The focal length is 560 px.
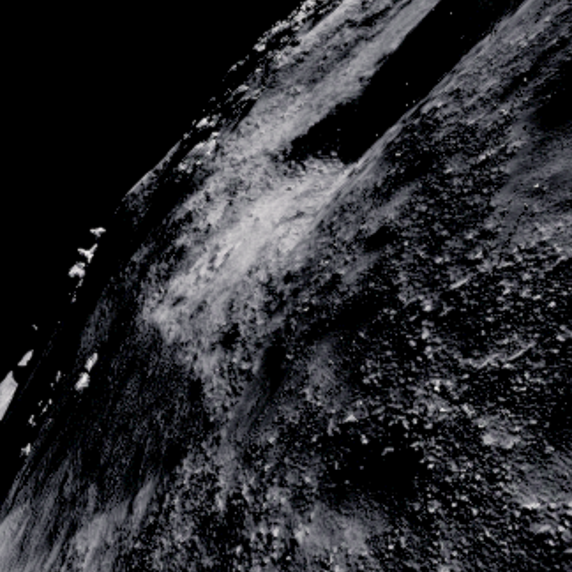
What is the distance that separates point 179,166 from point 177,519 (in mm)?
28181

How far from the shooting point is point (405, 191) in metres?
6.70

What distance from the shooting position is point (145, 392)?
38.5 ft

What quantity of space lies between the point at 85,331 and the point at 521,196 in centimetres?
2810

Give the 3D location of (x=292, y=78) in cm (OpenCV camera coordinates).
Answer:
(16, -1011, 2794)

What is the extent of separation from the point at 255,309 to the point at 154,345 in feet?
17.3

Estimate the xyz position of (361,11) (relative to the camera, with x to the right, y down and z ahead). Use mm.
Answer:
(3237, -12398, 26305)

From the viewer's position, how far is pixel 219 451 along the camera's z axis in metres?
6.64

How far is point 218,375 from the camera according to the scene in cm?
851

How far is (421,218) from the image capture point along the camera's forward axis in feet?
19.0

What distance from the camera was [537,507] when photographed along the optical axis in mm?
2626

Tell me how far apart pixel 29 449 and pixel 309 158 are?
60.4ft

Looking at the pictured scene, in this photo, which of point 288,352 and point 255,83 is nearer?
point 288,352

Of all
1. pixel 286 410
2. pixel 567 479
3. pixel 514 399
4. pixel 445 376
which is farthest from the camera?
pixel 286 410

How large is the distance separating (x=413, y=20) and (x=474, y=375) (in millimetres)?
16494

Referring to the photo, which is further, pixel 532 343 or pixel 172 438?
pixel 172 438

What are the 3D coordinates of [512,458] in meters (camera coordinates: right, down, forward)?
(1.10, 0.85, 2.92)

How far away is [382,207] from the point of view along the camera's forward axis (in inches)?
278

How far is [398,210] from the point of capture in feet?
21.3

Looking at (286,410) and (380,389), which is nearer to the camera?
(380,389)

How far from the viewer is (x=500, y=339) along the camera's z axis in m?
3.57

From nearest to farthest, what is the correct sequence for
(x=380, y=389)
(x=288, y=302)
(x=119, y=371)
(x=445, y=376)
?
(x=445, y=376) → (x=380, y=389) → (x=288, y=302) → (x=119, y=371)

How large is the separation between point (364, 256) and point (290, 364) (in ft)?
4.84
